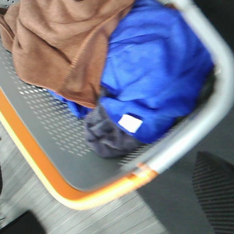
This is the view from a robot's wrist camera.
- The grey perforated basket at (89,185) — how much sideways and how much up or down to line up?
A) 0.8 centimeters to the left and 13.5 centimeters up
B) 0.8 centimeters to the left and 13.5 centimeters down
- B
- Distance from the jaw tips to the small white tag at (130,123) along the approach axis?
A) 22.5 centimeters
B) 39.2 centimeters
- A
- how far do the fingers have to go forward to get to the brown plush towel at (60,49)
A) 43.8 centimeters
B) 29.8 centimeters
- B
